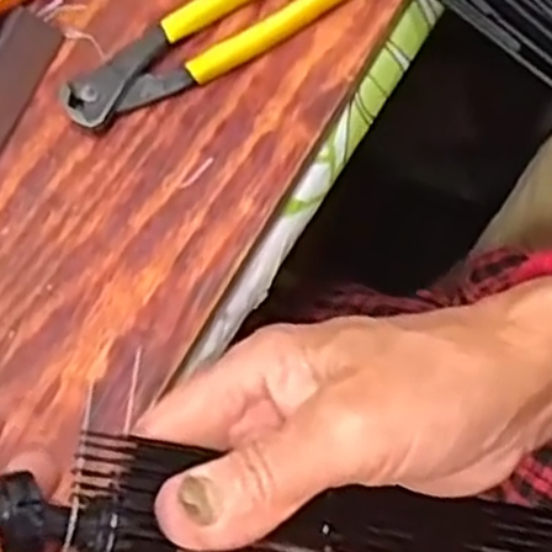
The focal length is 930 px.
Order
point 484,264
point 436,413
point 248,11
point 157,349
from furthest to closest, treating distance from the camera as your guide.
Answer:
point 484,264 → point 248,11 → point 157,349 → point 436,413

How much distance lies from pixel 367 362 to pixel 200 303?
177mm

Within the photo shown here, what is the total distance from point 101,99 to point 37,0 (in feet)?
0.249

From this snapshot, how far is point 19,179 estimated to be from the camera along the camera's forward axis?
460 mm

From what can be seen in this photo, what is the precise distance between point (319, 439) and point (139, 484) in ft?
0.179

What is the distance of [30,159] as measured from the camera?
0.462 m

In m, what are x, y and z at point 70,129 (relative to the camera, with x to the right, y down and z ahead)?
(-0.101, -0.072, 0.460)

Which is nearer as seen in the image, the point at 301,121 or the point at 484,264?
the point at 301,121

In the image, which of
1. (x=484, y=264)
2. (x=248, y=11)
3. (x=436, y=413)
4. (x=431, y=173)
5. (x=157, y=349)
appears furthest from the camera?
(x=431, y=173)

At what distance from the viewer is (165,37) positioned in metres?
0.461

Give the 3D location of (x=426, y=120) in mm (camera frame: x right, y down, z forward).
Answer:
(206, -213, 1257)

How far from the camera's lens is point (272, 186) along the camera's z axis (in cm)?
44.1

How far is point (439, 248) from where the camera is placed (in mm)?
1328

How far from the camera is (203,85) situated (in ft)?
1.506

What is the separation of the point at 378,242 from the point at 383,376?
1.084 meters

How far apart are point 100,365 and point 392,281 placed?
958 millimetres

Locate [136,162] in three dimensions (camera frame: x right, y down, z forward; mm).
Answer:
(-68, -55, 453)

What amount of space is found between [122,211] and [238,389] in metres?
0.186

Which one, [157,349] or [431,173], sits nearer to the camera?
[157,349]

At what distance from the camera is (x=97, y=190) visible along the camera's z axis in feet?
1.475

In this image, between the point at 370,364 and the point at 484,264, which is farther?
the point at 484,264

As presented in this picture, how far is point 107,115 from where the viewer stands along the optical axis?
456mm

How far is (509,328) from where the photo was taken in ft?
0.909
